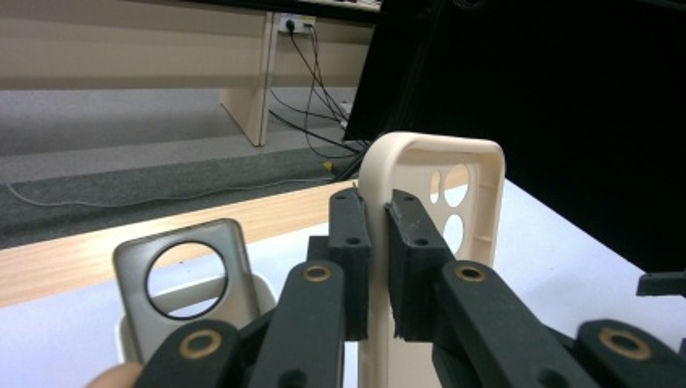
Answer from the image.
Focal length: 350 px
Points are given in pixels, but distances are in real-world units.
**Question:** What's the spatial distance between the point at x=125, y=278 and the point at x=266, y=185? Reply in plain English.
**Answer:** It comes to 4.7 feet.

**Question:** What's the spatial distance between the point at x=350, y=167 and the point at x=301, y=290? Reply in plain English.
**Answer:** It comes to 5.2 feet.

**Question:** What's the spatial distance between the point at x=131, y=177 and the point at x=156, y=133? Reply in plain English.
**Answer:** It comes to 1.3 feet.

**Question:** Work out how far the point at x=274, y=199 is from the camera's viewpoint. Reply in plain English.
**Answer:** It's about 1.7 feet away.

